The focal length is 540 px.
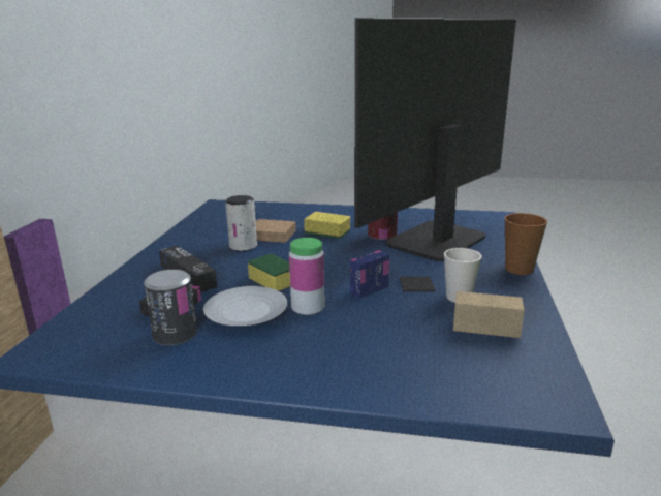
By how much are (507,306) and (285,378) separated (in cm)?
38.5

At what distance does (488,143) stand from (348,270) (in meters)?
0.54

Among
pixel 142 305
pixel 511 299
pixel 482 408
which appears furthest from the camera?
pixel 142 305

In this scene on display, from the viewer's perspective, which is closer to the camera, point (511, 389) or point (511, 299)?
point (511, 389)

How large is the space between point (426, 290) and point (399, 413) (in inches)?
14.83

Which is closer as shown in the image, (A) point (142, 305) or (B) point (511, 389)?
(B) point (511, 389)

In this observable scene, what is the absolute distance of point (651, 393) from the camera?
2.14 meters

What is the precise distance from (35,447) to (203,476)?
63.1 centimetres

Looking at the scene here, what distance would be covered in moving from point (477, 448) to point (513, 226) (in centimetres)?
107.7

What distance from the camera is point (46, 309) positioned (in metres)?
2.19

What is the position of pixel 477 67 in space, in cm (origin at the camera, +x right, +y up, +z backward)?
(34.4, 42.1, -125.6)

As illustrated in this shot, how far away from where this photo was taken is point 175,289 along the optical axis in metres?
0.86

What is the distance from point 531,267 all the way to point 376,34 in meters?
0.57

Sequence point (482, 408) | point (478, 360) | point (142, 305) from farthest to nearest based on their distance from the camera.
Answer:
point (142, 305) → point (478, 360) → point (482, 408)

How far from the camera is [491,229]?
138.8cm

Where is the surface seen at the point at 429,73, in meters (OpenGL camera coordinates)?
(0.205, 0.361, -1.115)

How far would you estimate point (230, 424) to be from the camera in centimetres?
200.2

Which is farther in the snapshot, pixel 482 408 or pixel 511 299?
pixel 511 299

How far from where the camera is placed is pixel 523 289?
1.07 m

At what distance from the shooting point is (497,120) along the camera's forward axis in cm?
139.7

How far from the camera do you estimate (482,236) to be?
132.0 centimetres

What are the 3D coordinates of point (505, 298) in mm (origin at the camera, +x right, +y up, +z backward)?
(300, -86, -921)

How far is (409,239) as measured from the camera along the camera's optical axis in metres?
1.31
